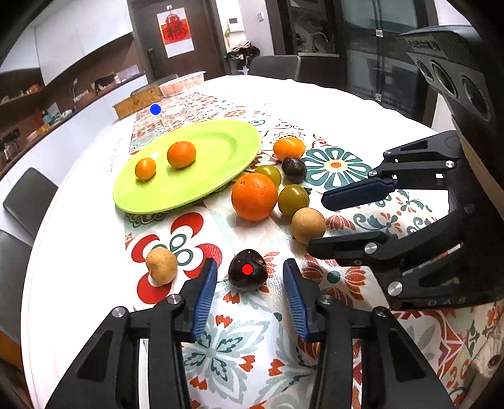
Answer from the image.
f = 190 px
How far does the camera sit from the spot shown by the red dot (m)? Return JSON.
{"answer_m": 0.116}
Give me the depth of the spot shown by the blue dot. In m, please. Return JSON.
{"answer_m": 0.646}
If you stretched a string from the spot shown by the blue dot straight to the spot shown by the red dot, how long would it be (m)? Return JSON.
{"answer_m": 0.805}
